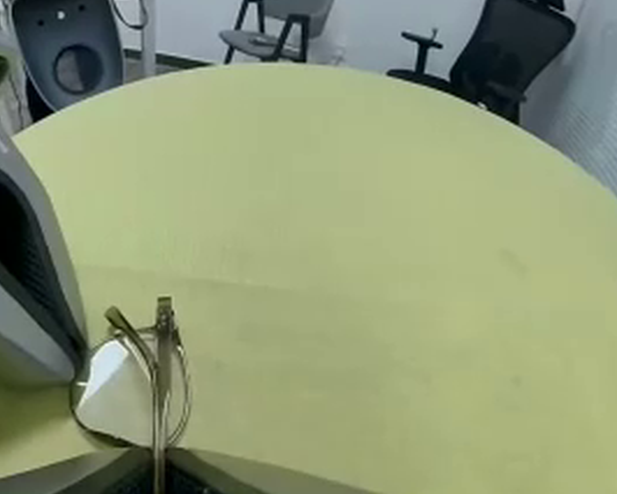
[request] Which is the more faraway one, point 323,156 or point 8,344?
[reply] point 323,156
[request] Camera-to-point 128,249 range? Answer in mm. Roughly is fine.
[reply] around 183 mm
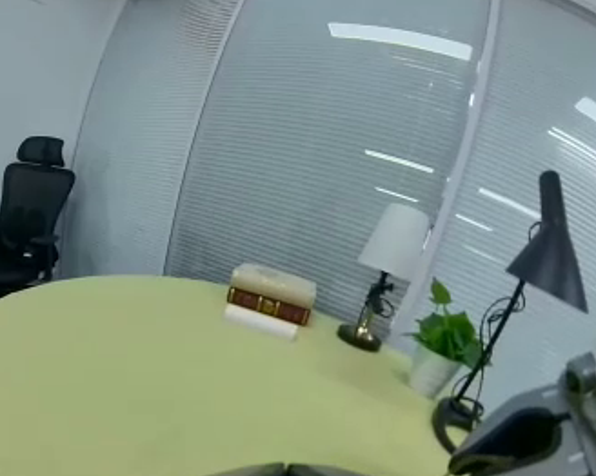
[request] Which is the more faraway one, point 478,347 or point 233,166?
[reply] point 233,166
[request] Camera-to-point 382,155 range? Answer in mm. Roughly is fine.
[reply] around 1001 mm
